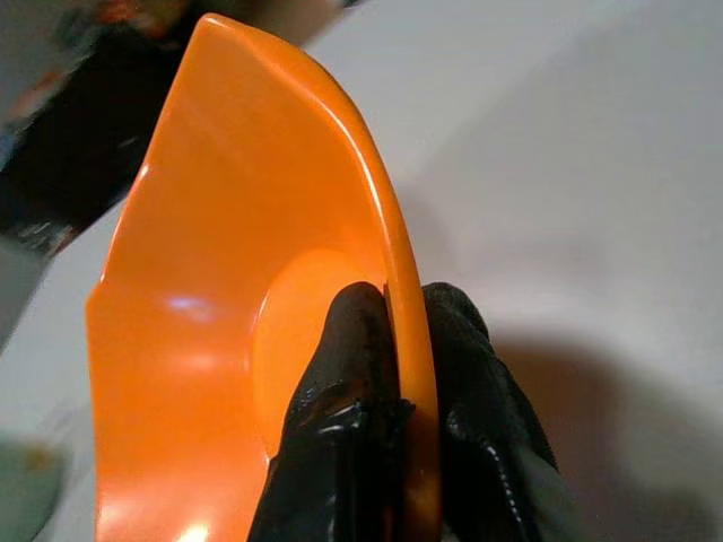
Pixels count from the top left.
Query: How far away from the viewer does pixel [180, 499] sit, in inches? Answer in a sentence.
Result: Pixel [180, 499] is at a depth of 7.0 in.
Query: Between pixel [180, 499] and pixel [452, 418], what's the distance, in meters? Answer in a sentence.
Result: Measured point to point, pixel [180, 499] and pixel [452, 418] are 0.160 m apart.
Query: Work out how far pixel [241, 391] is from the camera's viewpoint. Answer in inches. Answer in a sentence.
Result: From the lens, pixel [241, 391] is about 7.5 in away.
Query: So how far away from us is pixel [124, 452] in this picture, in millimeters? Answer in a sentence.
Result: Looking through the camera, pixel [124, 452] is about 188 mm away.
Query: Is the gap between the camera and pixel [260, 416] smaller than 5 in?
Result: Nope
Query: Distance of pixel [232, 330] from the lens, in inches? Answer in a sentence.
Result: Pixel [232, 330] appears at a camera distance of 7.6 in.
